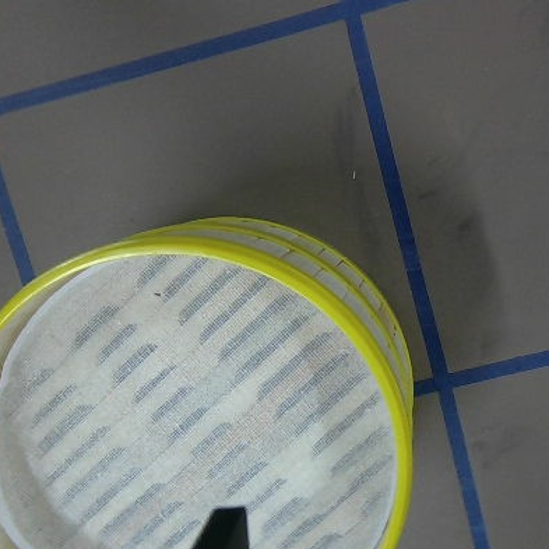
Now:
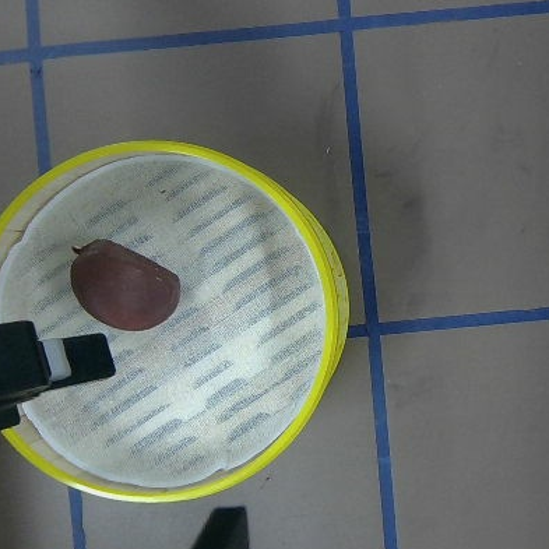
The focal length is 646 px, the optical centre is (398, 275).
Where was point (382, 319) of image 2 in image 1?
[451, 368]
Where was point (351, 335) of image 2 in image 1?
[418, 394]
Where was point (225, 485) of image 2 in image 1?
out of view
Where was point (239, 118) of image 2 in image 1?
[238, 152]
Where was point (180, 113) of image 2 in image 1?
[165, 159]
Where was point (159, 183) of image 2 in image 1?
[153, 279]
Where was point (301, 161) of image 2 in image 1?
[323, 194]
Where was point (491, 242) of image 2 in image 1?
out of view
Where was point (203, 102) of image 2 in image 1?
[190, 140]
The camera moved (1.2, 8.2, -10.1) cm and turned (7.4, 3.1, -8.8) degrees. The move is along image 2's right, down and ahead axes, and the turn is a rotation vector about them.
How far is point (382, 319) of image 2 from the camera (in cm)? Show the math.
Match in image 1: (451, 368)
Lens distortion: small
With the camera's turn undone = (451, 368) rotated by (-7.4, -3.1, 8.8) degrees = (395, 459)
Parallax in y = 459 - 319 = 140 px
Pixels from centre = 459 - 275 = 184 px
Depth = (focal length * move down - pixels from centre * move ahead) / parallax = (646 * 8.2 - 184 * (-10.1)) / 140 = (5297.2 - (-1858.4)) / 140 = 7155.6 / 140 = 51.1 cm
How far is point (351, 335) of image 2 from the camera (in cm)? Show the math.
Match in image 1: (418, 394)
Lens distortion: small
With the camera's turn undone = (418, 394) rotated by (-7.4, -3.1, 8.8) degrees = (358, 482)
Parallax in y = 482 - 335 = 147 px
Pixels from centre = 482 - 275 = 207 px
Depth = (focal length * move down - pixels from centre * move ahead) / parallax = (646 * 8.2 - 207 * (-10.1)) / 147 = (5297.2 - (-2090.7)) / 147 = 7387.9 / 147 = 50.3 cm
